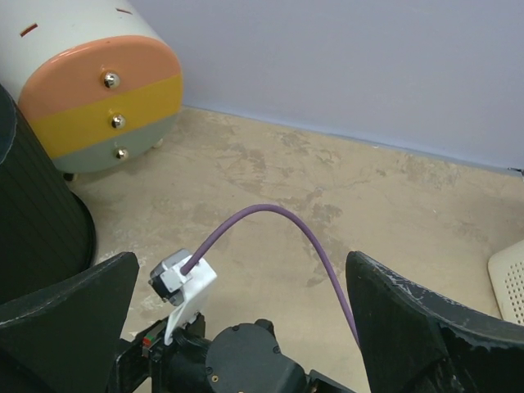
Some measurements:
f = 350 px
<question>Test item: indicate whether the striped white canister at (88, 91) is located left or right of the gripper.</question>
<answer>left</answer>
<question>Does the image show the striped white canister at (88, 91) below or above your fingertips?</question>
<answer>above</answer>
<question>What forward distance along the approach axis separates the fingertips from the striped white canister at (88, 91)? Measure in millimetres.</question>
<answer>305 millimetres</answer>
